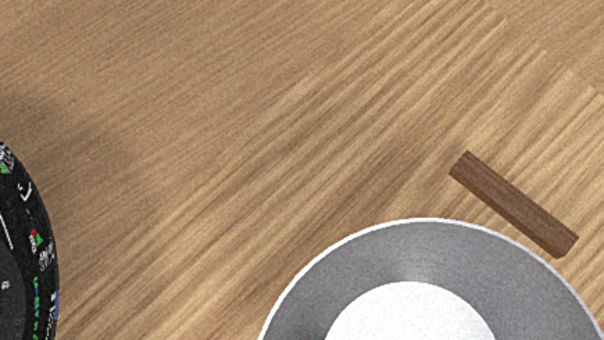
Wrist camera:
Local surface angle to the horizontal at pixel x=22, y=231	46°
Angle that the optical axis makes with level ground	72°
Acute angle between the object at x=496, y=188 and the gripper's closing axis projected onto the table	40°
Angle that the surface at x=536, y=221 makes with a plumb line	89°
